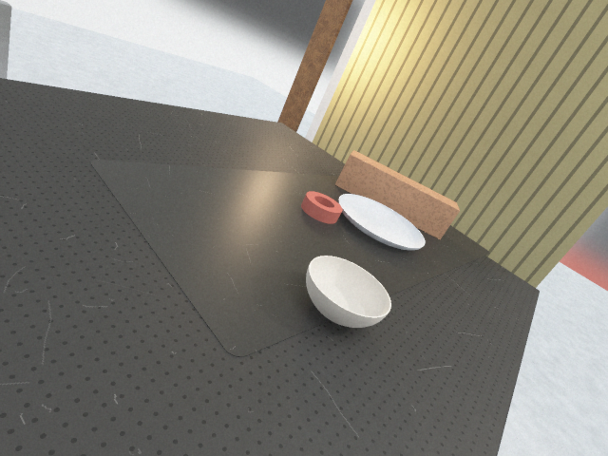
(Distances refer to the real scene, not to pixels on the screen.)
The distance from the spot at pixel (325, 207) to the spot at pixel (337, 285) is 168 mm.
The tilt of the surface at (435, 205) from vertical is 1°.
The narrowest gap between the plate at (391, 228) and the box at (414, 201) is 22 mm.
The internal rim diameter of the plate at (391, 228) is 151 mm.
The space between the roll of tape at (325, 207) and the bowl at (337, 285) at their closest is 146 mm.
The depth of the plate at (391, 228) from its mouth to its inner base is 14 mm.
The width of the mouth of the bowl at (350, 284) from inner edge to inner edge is 82 mm.
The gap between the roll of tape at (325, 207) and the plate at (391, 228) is 5 mm.
